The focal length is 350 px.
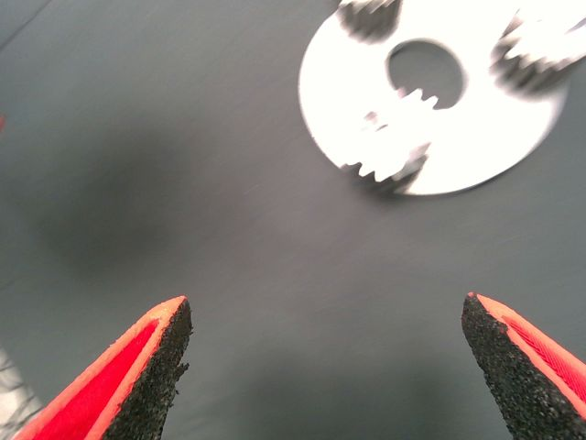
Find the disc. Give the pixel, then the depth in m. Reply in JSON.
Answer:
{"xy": [457, 156], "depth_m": 0.188}

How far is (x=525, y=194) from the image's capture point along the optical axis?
186mm

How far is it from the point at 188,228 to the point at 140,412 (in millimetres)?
143

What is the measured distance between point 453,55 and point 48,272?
269mm

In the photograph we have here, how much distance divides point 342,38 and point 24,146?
0.702ft

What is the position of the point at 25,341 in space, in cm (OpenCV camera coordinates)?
(-15.4, 6.5, 19.9)

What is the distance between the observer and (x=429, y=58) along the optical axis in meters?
0.207

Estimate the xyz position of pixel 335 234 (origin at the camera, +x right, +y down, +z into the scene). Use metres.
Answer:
(0.022, 0.004, 0.193)

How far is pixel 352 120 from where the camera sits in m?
0.200

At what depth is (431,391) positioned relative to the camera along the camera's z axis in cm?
17.2

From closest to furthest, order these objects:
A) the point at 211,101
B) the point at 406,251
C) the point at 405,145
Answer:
1. the point at 405,145
2. the point at 406,251
3. the point at 211,101

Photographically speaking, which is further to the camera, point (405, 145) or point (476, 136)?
point (476, 136)

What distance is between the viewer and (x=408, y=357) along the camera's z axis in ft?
0.578

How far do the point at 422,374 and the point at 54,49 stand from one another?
12.13 inches

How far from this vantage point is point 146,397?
0.070m

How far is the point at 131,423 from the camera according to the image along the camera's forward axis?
0.210ft

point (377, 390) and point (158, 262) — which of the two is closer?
point (377, 390)

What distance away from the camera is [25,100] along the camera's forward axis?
234 millimetres
